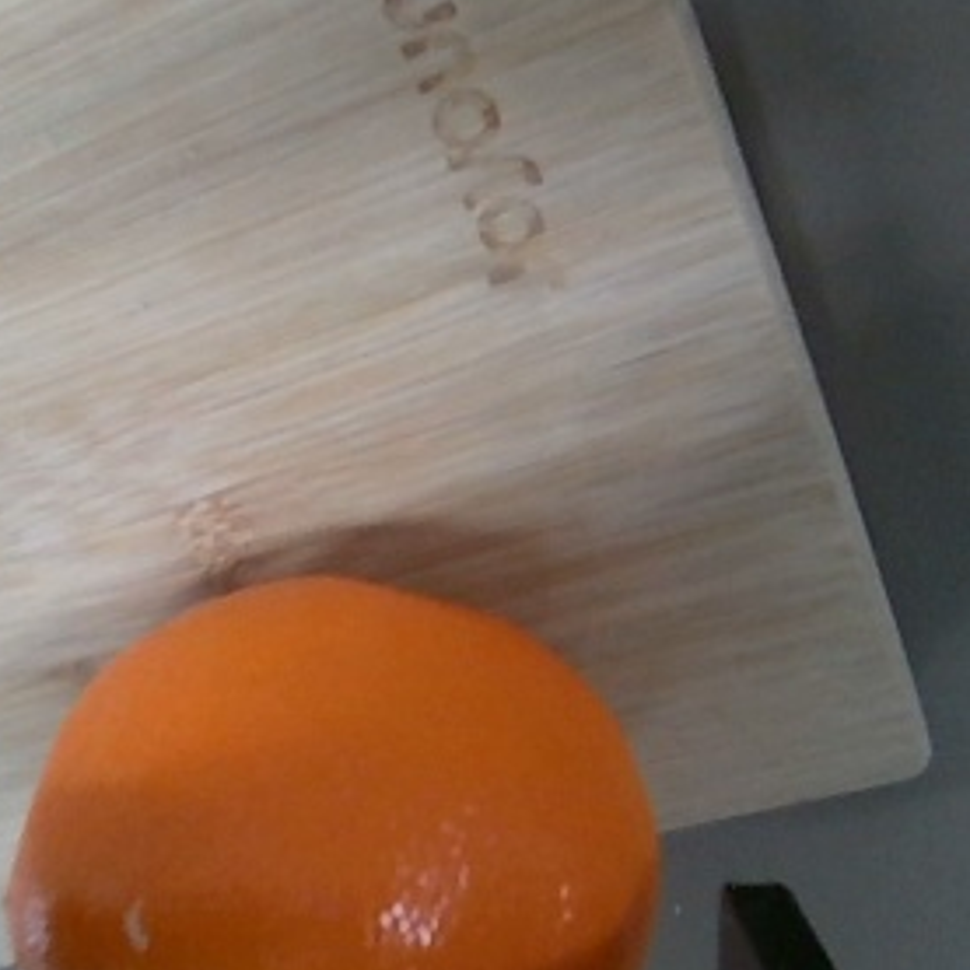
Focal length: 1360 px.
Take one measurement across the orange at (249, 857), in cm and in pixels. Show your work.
True span ≈ 7.1 cm
Edge pixels: (36, 797), (639, 969)
Span in pixels = √((639 - 36)² + (969 - 797)²) = 627 px
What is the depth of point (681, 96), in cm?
14.9
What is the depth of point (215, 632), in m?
0.162
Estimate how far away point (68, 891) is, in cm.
14.6
